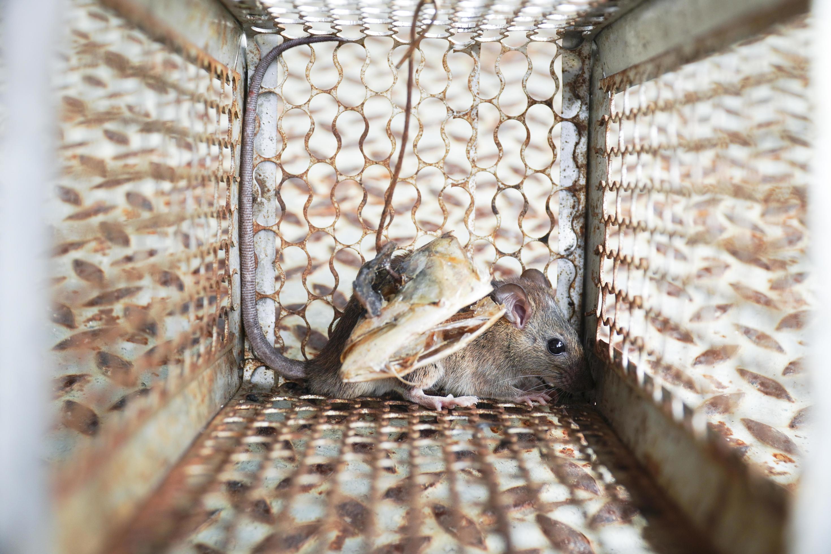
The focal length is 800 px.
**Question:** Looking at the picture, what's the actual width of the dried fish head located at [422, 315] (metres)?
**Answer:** Approx. 0.034 meters

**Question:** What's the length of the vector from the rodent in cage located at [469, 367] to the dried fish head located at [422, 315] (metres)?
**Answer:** Approx. 0.113 meters

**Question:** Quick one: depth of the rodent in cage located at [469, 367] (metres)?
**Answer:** Approx. 0.373 meters

